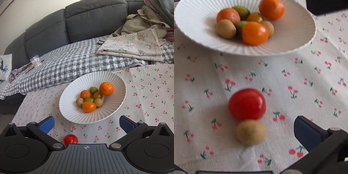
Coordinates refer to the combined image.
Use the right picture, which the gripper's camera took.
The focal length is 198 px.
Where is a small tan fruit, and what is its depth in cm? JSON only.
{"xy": [251, 132], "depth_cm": 17.0}
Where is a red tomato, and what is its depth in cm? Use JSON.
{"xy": [247, 104], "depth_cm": 18.6}
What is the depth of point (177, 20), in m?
0.25
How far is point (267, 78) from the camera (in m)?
0.25
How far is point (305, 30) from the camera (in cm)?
27.5
